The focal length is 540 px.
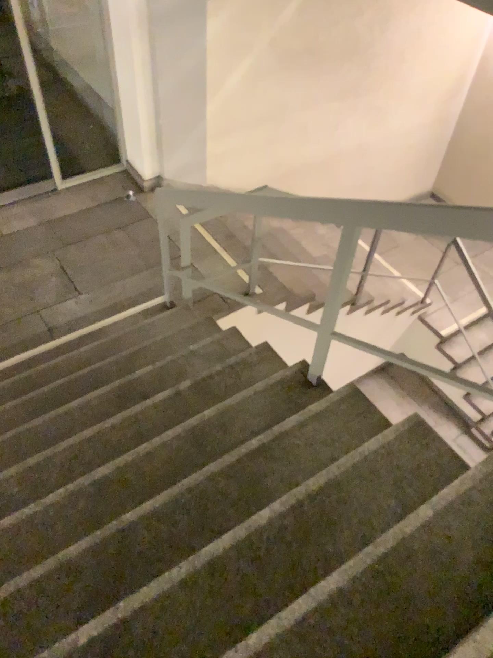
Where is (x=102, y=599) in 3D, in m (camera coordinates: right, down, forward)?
(-0.42, 0.81, 1.58)

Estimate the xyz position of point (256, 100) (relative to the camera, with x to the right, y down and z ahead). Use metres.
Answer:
(0.10, -2.02, 4.91)

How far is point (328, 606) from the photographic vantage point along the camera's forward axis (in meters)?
1.32

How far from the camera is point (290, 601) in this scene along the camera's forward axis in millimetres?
1445

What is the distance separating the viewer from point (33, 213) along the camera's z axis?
4.56 m

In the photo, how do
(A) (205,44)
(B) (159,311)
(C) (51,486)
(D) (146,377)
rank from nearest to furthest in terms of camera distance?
1. (C) (51,486)
2. (D) (146,377)
3. (B) (159,311)
4. (A) (205,44)

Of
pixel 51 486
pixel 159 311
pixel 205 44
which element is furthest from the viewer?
pixel 205 44

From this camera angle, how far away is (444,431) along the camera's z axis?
1879 mm

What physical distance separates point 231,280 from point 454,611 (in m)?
2.68

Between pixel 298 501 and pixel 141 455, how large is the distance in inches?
29.6

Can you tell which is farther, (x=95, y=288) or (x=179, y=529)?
(x=95, y=288)

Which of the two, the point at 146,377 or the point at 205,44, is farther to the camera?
the point at 205,44

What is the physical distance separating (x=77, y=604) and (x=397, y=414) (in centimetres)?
126

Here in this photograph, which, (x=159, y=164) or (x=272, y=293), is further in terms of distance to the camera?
(x=159, y=164)

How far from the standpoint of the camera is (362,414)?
82.0 inches

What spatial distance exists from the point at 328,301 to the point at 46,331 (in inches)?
93.4

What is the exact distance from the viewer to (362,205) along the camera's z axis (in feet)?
5.40

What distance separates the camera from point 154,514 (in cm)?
179

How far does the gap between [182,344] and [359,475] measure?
154cm

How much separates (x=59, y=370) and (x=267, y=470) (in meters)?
1.68

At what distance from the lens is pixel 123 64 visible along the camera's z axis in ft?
13.2

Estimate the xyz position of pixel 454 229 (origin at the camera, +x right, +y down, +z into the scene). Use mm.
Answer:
(526, -235, 1355)

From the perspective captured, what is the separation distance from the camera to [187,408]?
93.1 inches
